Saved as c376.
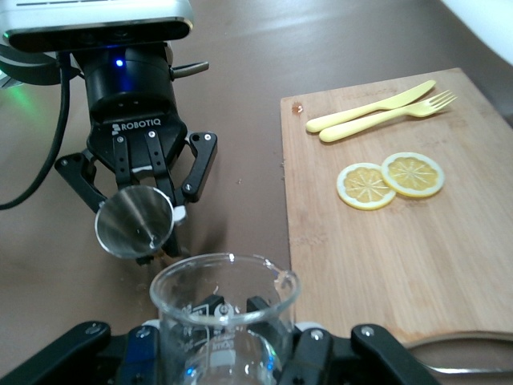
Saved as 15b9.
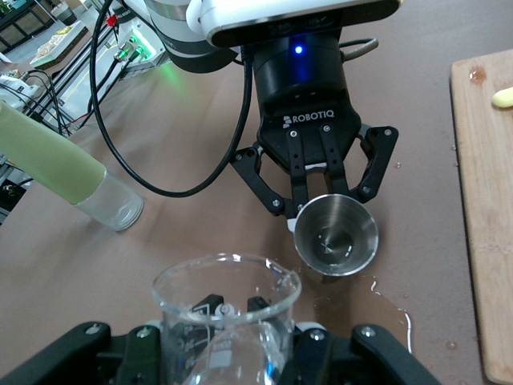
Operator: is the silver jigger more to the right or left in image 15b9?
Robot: right
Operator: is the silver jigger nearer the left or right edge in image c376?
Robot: left
